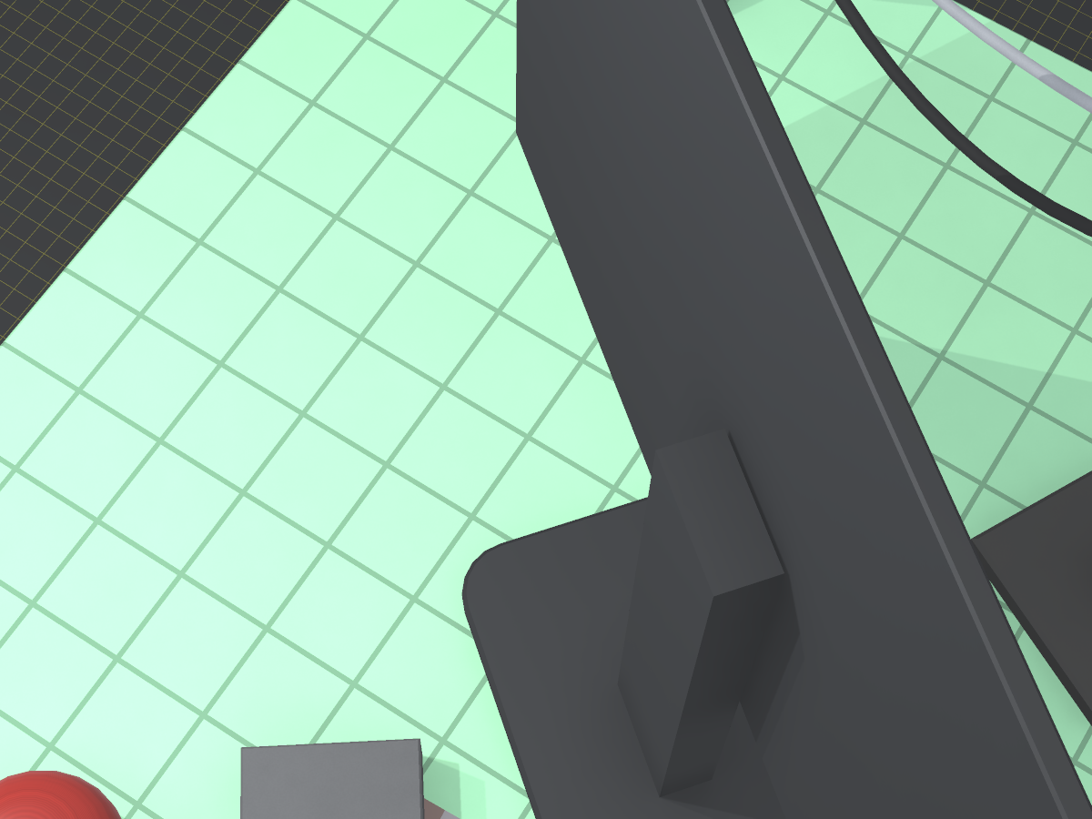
What's the difference between how far the spot at [882, 39] is and how far the spot at [480, 660] is from the camera? Give it in centimetres.
Answer: about 14.7 cm
Tell me how far it is between the spot at [1032, 652] and the spot at [543, 739]. Give it in centimetres.
Answer: about 23.2 cm
What distance separates the spot at [535, 675] from the camera? Give it in centimetres.
Answer: about 95.5 cm
What's the depth of the spot at [1032, 652] in this frame? Give it in centimetres.
Answer: about 97.4 cm
In this picture, how far from the camera is the spot at [543, 739]? Give it in centimetres.
Answer: about 94.3 cm
Please report the distance between the lens and the spot at [628, 715]. Give it in centimetres.
Answer: about 94.8 cm
